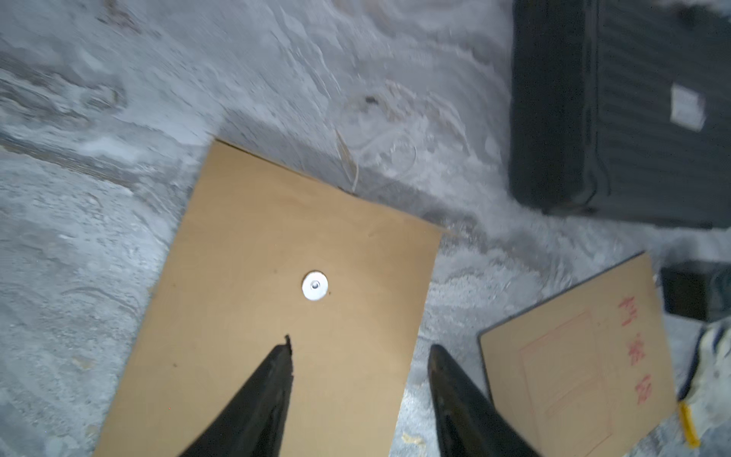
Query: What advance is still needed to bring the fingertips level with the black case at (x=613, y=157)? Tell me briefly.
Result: Around 7.8 in forward.
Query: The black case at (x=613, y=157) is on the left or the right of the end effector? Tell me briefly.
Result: Confirmed: right.
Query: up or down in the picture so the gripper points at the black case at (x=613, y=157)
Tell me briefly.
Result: Direction: up.
